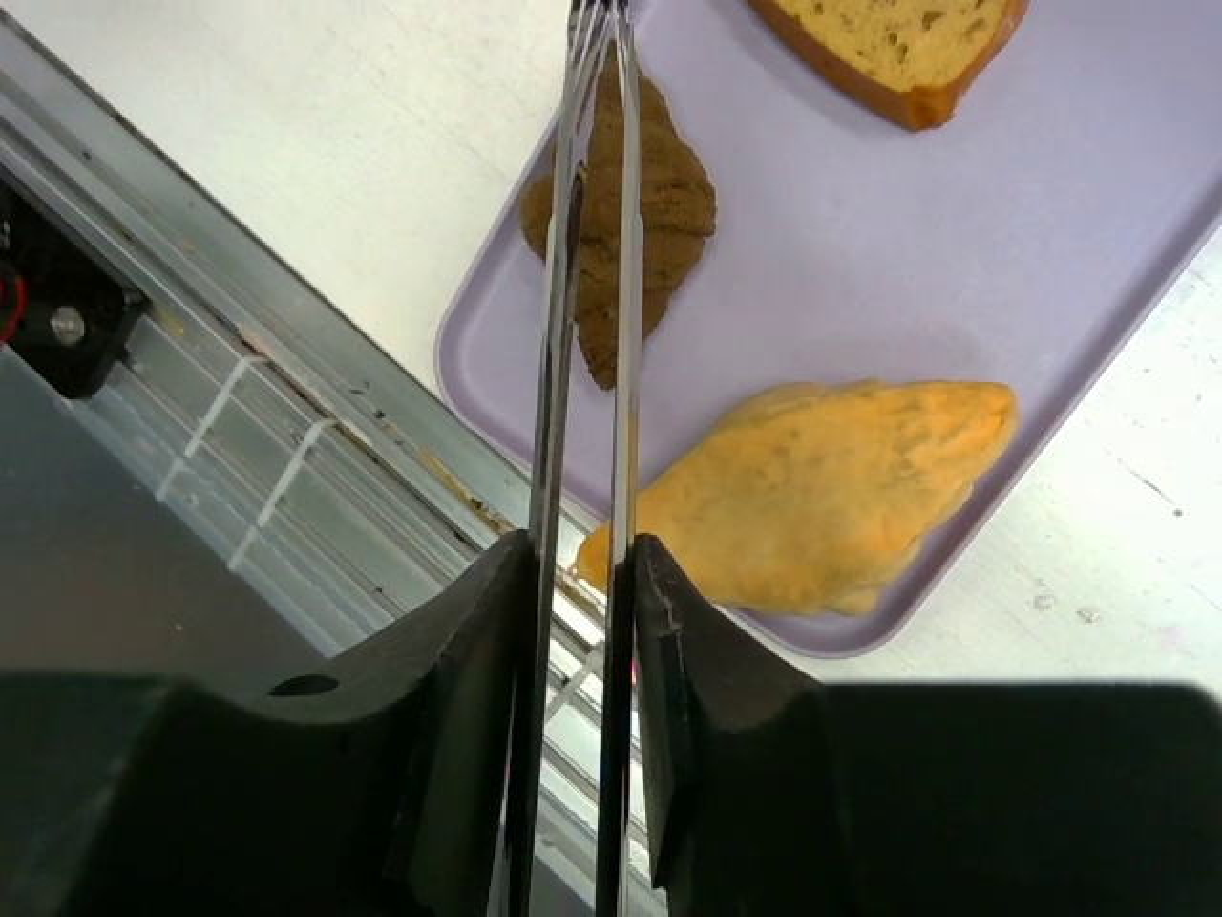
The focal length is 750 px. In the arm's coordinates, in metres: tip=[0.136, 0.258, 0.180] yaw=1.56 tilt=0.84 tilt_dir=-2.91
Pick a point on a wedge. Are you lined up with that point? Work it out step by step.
Wedge: at (821, 493)
Spot straight below the gripper: (683, 491)
Gap right in the picture ≈ 0.047 m
Gap up in the picture ≈ 0.003 m
Picture right, in the arm's axes = (cos(yaw), sin(yaw)) = (cos(1.56), sin(1.56)) = (0.011, 1.000)
Picture up, in the arm's axes = (-sin(yaw), cos(yaw)) = (-1.000, 0.011)
Move = gap right × picture right + gap up × picture up = 0.047 × (0.011, 1.000) + 0.003 × (-1.000, 0.011) = (-0.002, 0.047) m
Goal = tip + move = (0.136, 0.258) + (-0.002, 0.047) = (0.134, 0.305) m
Distance to move = √((-0.002)² + 0.047²) = 0.047 m
Lined up (within 0.02 m)? 0.047 ≥ 0.02, so no
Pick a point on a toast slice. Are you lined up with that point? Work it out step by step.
Toast slice: at (886, 50)
Spot straight below the gripper: (683, 491)
Gap right in the picture ≈ 0.065 m
Gap up in the picture ≈ 0.151 m
Picture right, in the arm's axes = (cos(yaw), sin(yaw)) = (cos(1.56), sin(1.56)) = (0.011, 1.000)
Picture up, in the arm's axes = (-sin(yaw), cos(yaw)) = (-1.000, 0.011)
Move = gap right × picture right + gap up × picture up = 0.065 × (0.011, 1.000) + 0.151 × (-1.000, 0.011) = (-0.150, 0.067) m
Goal = tip + move = (0.136, 0.258) + (-0.150, 0.067) = (-0.014, 0.325) m
Distance to move = √((-0.150)² + 0.067²) = 0.164 m
Lined up (within 0.02 m)? 0.164 ≥ 0.02, so no
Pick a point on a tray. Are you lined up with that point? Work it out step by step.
Tray: at (1127, 289)
Spot straight below the gripper: (683, 491)
Gap right in the picture ≈ 0.150 m
Gap up in the picture ≈ 0.074 m
Picture right, in the arm's axes = (cos(yaw), sin(yaw)) = (cos(1.56), sin(1.56)) = (0.011, 1.000)
Picture up, in the arm's axes = (-sin(yaw), cos(yaw)) = (-1.000, 0.011)
Move = gap right × picture right + gap up × picture up = 0.150 × (0.011, 1.000) + 0.074 × (-1.000, 0.011) = (-0.072, 0.151) m
Goal = tip + move = (0.136, 0.258) + (-0.072, 0.151) = (0.064, 0.409) m
Distance to move = √((-0.072)² + 0.151²) = 0.167 m
Lined up (within 0.02 m)? 0.167 ≥ 0.02, so no
